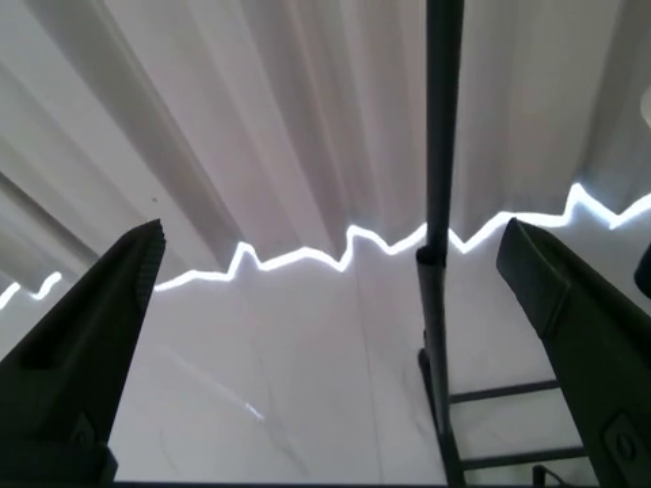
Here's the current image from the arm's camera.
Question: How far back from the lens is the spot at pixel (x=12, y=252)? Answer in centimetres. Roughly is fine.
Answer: 127 centimetres.

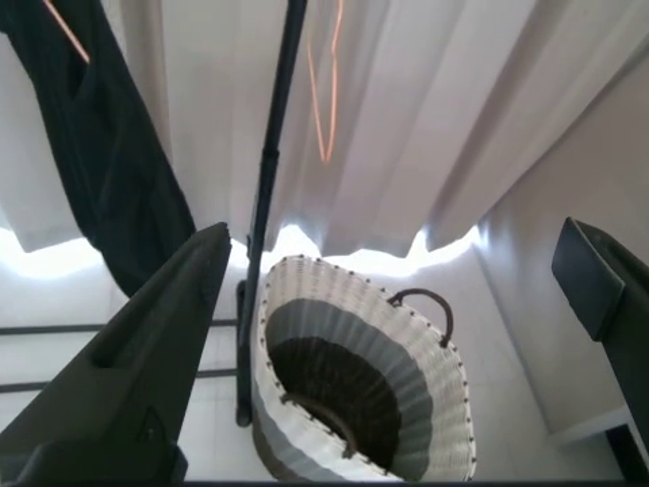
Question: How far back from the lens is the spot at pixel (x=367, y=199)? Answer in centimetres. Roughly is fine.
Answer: 129 centimetres.

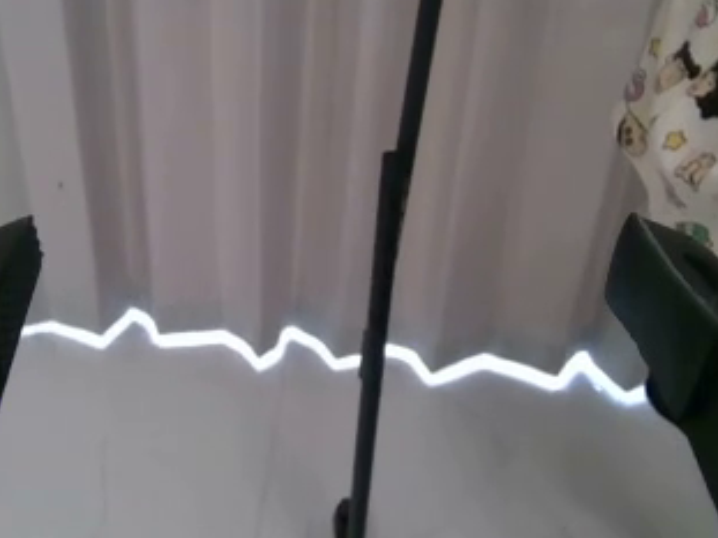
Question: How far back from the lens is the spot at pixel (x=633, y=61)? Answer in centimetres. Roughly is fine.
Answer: 116 centimetres.

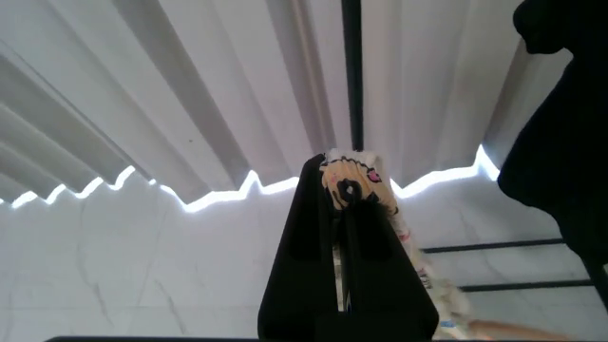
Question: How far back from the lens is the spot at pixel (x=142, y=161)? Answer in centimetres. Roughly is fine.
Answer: 122 centimetres.

